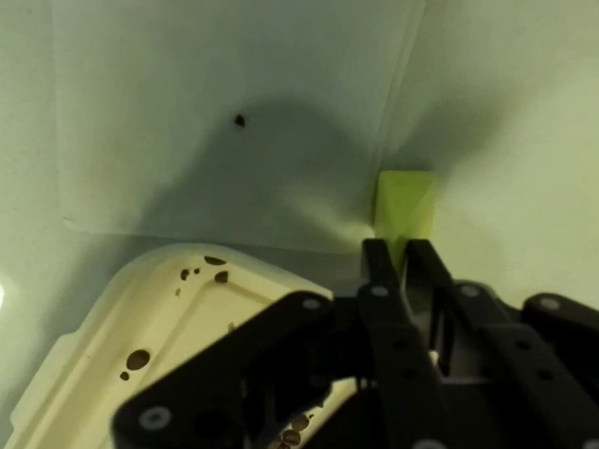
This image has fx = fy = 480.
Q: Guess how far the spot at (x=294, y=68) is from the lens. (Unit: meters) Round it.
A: ~0.18 m
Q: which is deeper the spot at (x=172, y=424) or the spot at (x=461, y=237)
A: the spot at (x=461, y=237)
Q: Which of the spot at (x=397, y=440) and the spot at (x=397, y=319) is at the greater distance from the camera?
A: the spot at (x=397, y=319)
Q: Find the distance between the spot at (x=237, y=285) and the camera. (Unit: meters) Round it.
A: ~0.22 m
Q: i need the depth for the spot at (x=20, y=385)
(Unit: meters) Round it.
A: ~0.23 m
